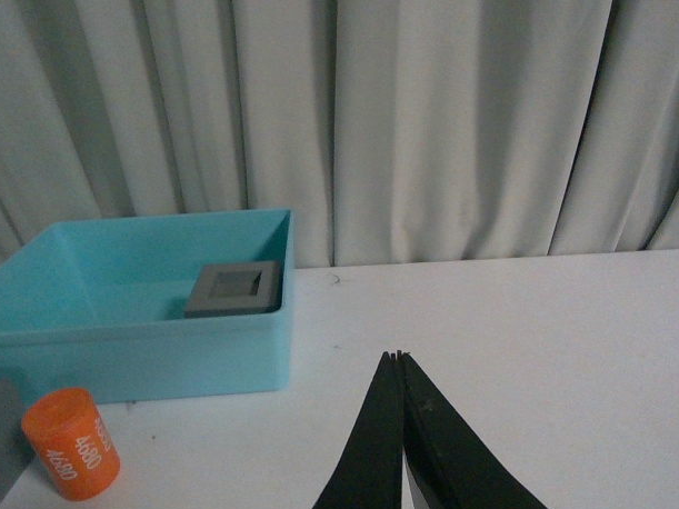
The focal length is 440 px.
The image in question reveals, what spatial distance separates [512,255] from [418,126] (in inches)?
9.97

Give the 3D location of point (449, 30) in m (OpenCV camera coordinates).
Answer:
(0.122, -0.249, 0.492)

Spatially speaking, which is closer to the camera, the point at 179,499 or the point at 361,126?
the point at 179,499

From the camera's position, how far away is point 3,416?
36.0cm

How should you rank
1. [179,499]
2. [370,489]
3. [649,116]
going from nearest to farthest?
[370,489] < [179,499] < [649,116]

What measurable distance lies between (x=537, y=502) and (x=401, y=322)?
0.48 metres

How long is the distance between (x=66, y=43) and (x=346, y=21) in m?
0.32

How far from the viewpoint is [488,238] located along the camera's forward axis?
0.64 metres

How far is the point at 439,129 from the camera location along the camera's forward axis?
1.814 feet

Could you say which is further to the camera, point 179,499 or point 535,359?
point 535,359

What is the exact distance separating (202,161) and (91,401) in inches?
12.34

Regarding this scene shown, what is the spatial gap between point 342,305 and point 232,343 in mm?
197

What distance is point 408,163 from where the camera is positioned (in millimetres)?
572

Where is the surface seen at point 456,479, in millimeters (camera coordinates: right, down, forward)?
(17, 32, 63)

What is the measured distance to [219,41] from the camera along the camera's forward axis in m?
0.49

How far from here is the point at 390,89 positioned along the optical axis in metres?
0.51

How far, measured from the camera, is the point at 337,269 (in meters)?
0.65

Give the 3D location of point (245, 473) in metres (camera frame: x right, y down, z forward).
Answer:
(-0.080, 0.186, 0.370)

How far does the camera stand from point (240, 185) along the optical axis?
1.934ft

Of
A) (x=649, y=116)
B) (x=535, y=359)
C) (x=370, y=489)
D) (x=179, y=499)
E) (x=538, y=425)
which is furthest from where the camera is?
(x=649, y=116)

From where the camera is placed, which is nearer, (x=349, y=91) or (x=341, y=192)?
(x=349, y=91)

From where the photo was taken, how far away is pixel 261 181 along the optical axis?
577 millimetres

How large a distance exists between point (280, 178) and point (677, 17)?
47.3 cm
